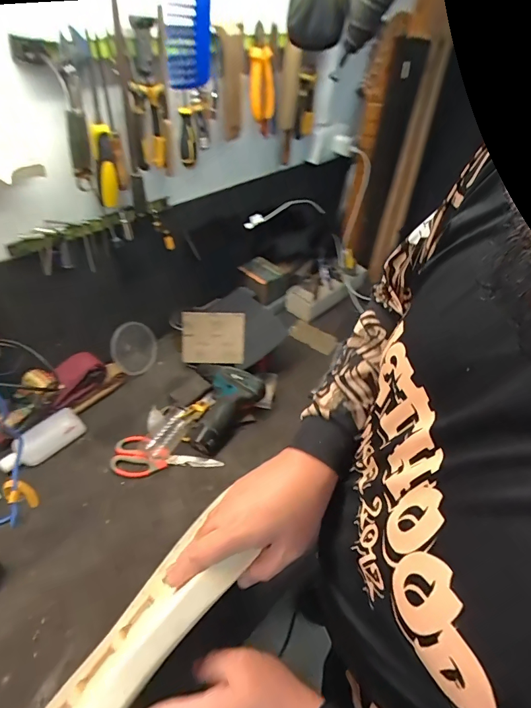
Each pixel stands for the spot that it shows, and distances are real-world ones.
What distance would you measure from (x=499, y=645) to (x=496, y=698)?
0.025m

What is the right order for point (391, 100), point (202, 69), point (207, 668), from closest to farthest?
point (207, 668) < point (202, 69) < point (391, 100)

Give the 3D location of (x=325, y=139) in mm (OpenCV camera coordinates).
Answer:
(148, -527, 982)

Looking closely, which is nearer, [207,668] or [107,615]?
[207,668]

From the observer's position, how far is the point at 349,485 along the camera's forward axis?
1.254ft

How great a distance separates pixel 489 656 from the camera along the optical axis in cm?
19.1

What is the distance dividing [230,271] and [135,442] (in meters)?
0.474

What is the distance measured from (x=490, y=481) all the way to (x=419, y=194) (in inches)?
40.69

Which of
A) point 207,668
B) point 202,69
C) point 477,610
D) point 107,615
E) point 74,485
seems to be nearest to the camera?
point 477,610

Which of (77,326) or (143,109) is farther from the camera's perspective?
(77,326)

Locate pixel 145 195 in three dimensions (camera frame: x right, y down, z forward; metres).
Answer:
(-0.216, -0.286, 0.723)

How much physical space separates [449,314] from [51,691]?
26.15 inches

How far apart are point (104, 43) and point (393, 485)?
65.1 cm

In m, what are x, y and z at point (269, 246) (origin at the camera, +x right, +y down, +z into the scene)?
(0.010, -0.287, 1.070)

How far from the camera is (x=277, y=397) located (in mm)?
895

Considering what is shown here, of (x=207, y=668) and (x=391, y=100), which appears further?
(x=391, y=100)

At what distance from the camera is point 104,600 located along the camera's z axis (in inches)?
23.94

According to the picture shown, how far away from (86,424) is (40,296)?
0.882 feet

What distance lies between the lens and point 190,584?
1.215 ft

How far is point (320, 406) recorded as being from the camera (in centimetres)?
42.7

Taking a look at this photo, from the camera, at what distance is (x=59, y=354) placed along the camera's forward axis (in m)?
0.810

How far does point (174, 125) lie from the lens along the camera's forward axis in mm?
676

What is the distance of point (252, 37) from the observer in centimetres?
71.3
